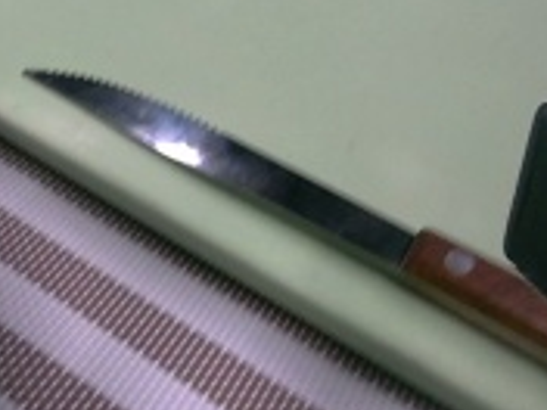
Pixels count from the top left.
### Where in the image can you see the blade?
x=225, y=156

